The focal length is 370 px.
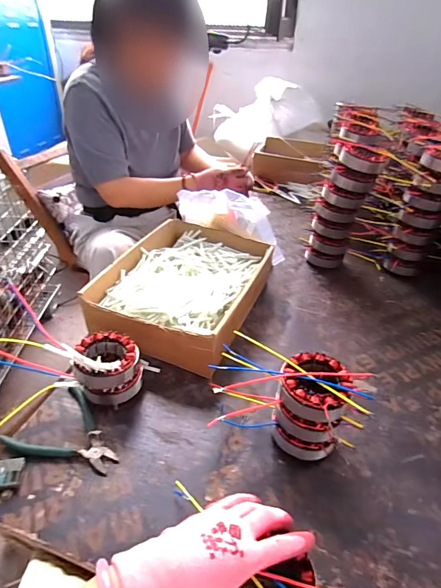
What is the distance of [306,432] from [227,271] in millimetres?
341

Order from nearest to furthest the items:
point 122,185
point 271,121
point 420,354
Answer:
1. point 420,354
2. point 122,185
3. point 271,121

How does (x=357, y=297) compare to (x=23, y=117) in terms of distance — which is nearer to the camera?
(x=357, y=297)

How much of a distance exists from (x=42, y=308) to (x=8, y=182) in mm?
490

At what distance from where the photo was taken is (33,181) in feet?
3.73

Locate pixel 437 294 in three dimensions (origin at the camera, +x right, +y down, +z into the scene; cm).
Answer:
(45.7, 0.1, 78.8)

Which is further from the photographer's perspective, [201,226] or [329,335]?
[201,226]

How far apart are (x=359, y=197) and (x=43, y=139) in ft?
5.79

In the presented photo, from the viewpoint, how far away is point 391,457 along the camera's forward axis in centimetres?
49.5

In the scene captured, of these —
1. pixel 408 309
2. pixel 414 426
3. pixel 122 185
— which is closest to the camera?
pixel 414 426

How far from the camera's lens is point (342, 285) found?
822 mm

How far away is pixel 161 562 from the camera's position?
0.30m

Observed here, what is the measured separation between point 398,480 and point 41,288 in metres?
1.28

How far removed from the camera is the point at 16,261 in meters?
1.18

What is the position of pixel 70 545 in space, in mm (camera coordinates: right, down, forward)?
(-159, 266, 397)

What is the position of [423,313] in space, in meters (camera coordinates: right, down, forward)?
(0.405, 0.038, 0.745)

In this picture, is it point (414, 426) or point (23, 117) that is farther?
point (23, 117)

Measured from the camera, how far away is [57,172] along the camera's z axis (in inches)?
46.18

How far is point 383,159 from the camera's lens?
0.71 meters

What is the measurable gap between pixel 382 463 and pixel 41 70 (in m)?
1.98

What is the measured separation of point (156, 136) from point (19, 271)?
0.63m

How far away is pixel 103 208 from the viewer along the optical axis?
1021 millimetres

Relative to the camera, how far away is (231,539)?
1.097 ft
